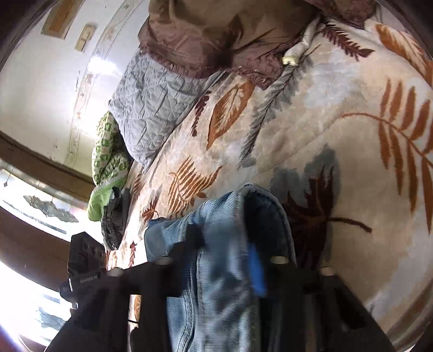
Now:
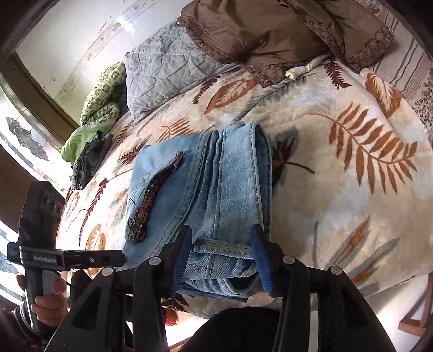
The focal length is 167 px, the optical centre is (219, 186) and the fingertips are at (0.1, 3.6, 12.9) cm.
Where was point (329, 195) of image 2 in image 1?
[394, 264]
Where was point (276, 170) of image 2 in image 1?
[318, 234]
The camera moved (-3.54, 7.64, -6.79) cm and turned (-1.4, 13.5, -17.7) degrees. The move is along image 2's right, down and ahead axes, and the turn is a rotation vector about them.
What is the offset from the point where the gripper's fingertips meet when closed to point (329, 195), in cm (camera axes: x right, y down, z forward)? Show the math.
In image 1: (394, 264)
Lens distortion: too large to triangulate
Depth ≈ 15.3 cm
Right of the camera ≈ 12.0 cm
Down from the camera ≈ 1.0 cm
Offset = (right, down, depth) - fingertips = (12.0, 1.0, 15.3) - (0.1, 3.6, 12.9) = (11.9, -2.6, 2.4) cm
Between the fingers? no
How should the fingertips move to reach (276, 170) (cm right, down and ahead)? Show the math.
In image 1: (318, 234)
Lens distortion: too large to triangulate
Depth ≈ 20.0 cm
Right of the camera ≈ 7.1 cm
Down from the camera ≈ -1.9 cm
Offset = (right, down, depth) - fingertips = (7.1, -1.9, 20.0) - (0.1, 3.6, 12.9) = (7.0, -5.5, 7.1) cm
Between the fingers? no
